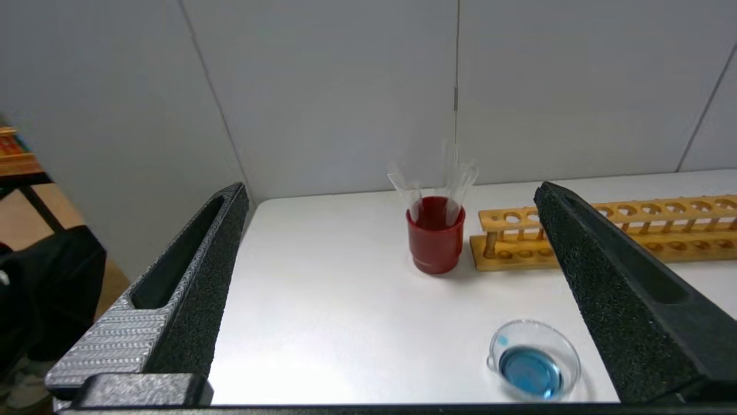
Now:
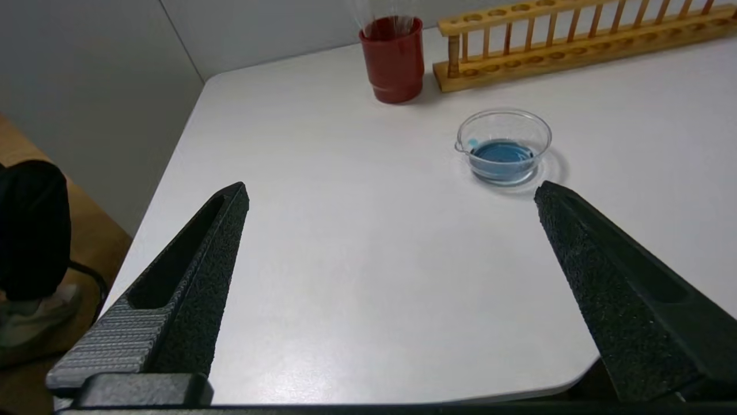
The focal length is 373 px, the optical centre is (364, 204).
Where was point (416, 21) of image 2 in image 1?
[461, 211]
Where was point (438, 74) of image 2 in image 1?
[474, 250]
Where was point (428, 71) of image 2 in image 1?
[465, 244]
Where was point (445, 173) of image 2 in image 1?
[475, 375]
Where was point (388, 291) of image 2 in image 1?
out of view
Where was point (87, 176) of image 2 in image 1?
[132, 263]
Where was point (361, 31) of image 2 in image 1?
[408, 211]
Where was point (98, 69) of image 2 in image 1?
[166, 184]
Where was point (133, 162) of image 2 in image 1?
hidden
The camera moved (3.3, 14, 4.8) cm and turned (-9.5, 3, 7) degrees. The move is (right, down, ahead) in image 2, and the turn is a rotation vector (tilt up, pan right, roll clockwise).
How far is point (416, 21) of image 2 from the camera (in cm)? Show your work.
Match in image 1: (461, 211)
Lens distortion: small
Without the rotation = (461, 211) rotated by (9.5, -3, -7) degrees = (438, 138)
Disparity in y = 138 - 21 = 117 px
Pixels from centre = 138 - 204 = -66 px
Depth = (focal length * move down - pixels from centre * move ahead) / disparity = (373 * 14 - (-66) * 4.8) / 117 = (5222 - (-316.8)) / 117 = 5538.8 / 117 = 47.3 cm
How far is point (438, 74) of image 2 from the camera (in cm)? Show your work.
Match in image 1: (474, 250)
Lens distortion: small
Without the rotation = (474, 250) rotated by (9.5, -3, -7) degrees = (454, 176)
Disparity in y = 176 - 74 = 102 px
Pixels from centre = 176 - 204 = -28 px
Depth = (focal length * move down - pixels from centre * move ahead) / disparity = (373 * 14 - (-28) * 4.8) / 102 = (5222 - (-134.4)) / 102 = 5356.4 / 102 = 52.5 cm
